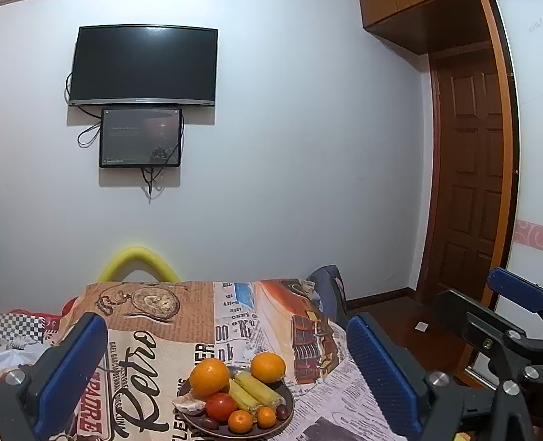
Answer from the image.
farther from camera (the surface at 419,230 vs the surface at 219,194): the surface at 419,230
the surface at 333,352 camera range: 0.60 m
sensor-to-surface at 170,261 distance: 1.47 m
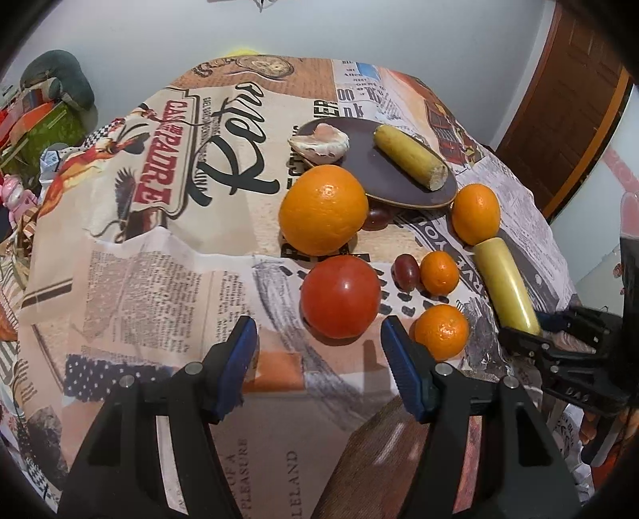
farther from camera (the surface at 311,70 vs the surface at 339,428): the surface at 311,70
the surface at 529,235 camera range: 0.25 m
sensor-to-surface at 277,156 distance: 0.24 m
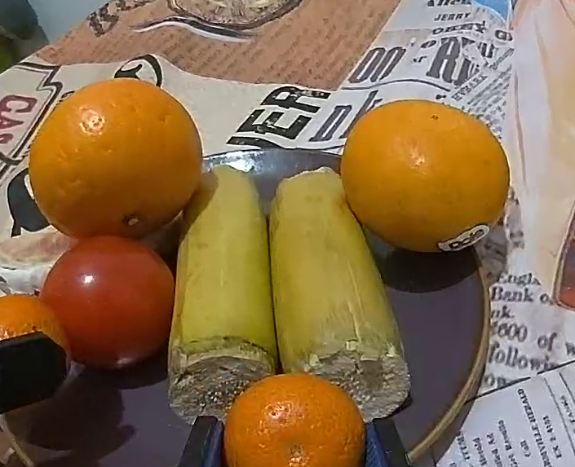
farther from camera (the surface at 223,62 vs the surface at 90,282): the surface at 223,62
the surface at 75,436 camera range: 0.15 m
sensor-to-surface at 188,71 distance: 0.37 m
